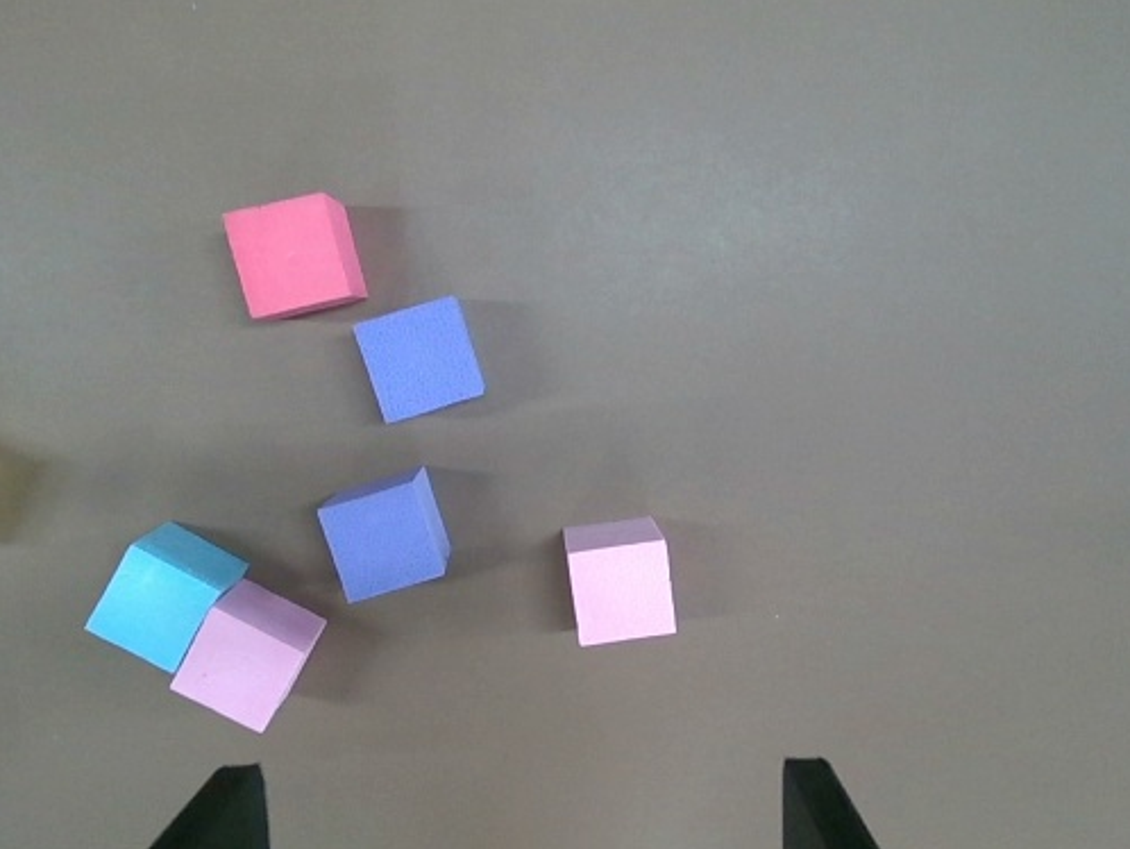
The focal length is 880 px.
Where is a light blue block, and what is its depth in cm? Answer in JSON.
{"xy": [173, 573], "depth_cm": 52.3}
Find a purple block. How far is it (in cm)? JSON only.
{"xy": [616, 557], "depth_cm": 53.3}
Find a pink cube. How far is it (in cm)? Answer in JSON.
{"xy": [293, 248], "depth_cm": 49.6}
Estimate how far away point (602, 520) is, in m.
0.591
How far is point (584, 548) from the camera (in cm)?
54.1
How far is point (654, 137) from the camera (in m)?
0.552
